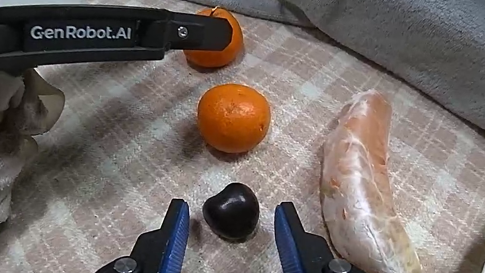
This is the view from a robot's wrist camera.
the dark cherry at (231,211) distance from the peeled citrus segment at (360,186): 5 cm
